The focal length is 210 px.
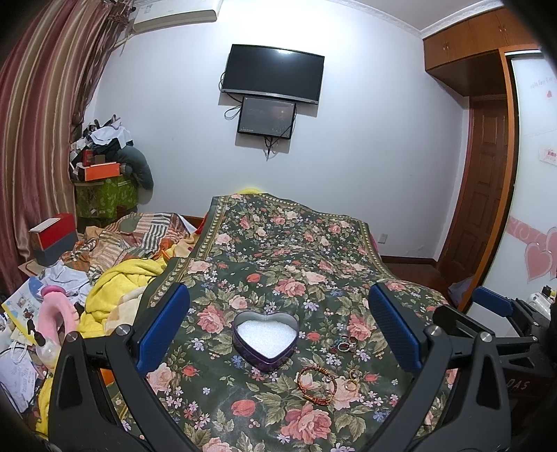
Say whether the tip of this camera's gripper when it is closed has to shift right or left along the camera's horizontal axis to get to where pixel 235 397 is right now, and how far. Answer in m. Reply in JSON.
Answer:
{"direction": "left", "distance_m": 0.052}

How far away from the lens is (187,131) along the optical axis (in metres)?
1.46

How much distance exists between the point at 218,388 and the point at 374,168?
5.996 ft

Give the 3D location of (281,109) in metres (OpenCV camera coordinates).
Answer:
(0.014, -0.832, 1.397)

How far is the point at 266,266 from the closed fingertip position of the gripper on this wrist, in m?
0.37

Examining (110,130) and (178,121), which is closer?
(110,130)

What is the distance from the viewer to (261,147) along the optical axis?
155.6 centimetres

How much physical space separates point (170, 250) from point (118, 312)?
402mm

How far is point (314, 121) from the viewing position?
1.50 metres

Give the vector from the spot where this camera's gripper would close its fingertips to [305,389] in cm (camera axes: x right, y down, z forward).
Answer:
(3.5, 18.3, 8.7)

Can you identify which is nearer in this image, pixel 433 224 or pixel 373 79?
pixel 373 79

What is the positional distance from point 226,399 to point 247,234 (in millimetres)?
611

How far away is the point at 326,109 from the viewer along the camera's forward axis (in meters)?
1.47

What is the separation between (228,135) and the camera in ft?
4.93

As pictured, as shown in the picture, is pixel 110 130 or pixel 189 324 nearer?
pixel 189 324

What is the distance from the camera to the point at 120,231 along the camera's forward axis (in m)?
0.88

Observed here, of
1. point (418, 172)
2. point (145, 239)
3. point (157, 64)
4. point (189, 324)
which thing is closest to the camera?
point (189, 324)

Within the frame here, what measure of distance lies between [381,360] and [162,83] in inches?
81.24

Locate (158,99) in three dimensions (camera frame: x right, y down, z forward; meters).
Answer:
(-0.998, -1.027, 1.332)

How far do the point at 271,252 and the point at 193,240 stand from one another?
0.29 metres

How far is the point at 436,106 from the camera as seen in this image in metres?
1.45

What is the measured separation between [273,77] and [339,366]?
1.68 m

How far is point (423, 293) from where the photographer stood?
0.40 metres

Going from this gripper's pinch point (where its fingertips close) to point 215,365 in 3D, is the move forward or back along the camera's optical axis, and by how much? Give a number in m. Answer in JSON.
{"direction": "forward", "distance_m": 0.102}

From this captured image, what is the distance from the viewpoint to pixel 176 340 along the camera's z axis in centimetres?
25.7

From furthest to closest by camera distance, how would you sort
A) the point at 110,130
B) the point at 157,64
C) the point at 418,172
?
the point at 418,172 > the point at 157,64 > the point at 110,130

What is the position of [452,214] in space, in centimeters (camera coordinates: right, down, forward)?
(187.6, -11.2, 175.6)
